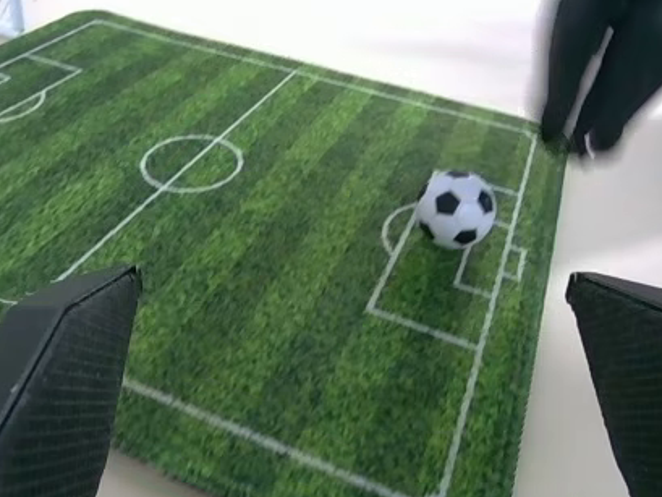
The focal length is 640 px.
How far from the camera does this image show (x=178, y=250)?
0.186m

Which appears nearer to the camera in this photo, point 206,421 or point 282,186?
point 206,421

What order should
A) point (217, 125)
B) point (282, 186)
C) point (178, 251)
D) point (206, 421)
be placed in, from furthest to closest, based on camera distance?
1. point (217, 125)
2. point (282, 186)
3. point (178, 251)
4. point (206, 421)

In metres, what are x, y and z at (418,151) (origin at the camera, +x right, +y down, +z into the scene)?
(0.034, -0.038, 0.248)

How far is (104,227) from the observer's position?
191 millimetres

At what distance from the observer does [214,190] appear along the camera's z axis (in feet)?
0.697

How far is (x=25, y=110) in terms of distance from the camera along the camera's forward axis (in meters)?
0.243

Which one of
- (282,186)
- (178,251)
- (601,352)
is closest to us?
(601,352)

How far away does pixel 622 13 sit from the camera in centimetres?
16.0

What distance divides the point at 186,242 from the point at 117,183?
0.131ft

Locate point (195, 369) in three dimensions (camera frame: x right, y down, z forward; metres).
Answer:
(-0.032, 0.029, 0.151)

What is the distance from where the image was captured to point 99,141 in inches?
9.06

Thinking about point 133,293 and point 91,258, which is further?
point 91,258

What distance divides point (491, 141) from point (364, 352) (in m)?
0.132

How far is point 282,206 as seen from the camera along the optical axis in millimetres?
209

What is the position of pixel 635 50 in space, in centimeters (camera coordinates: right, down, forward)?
(7.3, -4.8, 15.5)

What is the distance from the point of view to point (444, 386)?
15.6cm

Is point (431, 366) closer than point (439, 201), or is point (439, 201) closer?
point (431, 366)

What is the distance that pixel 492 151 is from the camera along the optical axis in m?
0.254

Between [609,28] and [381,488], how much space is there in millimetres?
124

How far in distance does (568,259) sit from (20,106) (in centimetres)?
21.1

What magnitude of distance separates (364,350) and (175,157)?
0.355 ft

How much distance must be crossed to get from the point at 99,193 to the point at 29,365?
14.9 centimetres
